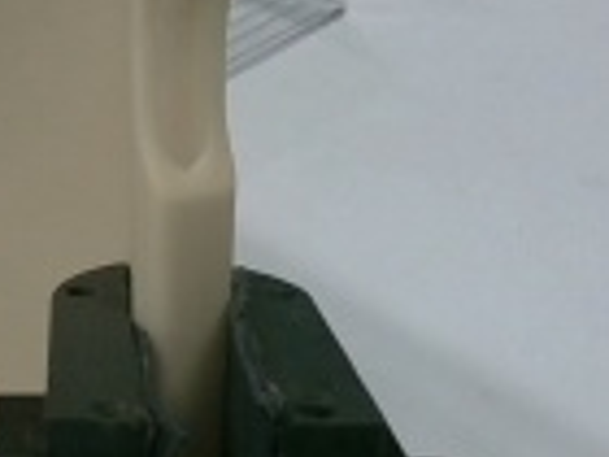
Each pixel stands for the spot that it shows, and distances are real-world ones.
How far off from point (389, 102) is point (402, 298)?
0.321 feet

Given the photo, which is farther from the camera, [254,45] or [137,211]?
[254,45]

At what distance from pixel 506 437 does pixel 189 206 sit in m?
0.173

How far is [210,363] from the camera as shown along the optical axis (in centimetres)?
9.4

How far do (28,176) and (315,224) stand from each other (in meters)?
0.187

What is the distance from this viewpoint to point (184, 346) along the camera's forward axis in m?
0.092

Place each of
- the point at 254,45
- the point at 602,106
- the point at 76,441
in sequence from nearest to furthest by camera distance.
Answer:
the point at 76,441, the point at 602,106, the point at 254,45

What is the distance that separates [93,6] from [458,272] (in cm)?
19.8

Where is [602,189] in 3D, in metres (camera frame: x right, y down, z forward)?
(0.088, -0.011, 0.317)

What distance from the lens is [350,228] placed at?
0.987 ft

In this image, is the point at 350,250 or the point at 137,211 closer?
the point at 137,211

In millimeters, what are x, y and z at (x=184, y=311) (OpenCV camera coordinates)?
(-12, 8, 92)

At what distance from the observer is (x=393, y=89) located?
1.178 feet

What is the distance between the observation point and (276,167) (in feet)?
1.061

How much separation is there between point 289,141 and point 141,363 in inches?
9.97

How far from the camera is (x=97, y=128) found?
0.108 meters

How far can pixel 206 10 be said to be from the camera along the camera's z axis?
8.8 cm

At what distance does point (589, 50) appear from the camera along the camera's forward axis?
14.87 inches

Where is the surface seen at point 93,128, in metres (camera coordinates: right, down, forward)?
(-0.025, -0.012, 0.109)

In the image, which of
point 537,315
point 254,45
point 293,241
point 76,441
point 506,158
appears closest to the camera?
point 76,441

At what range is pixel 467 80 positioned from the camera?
14.30 inches
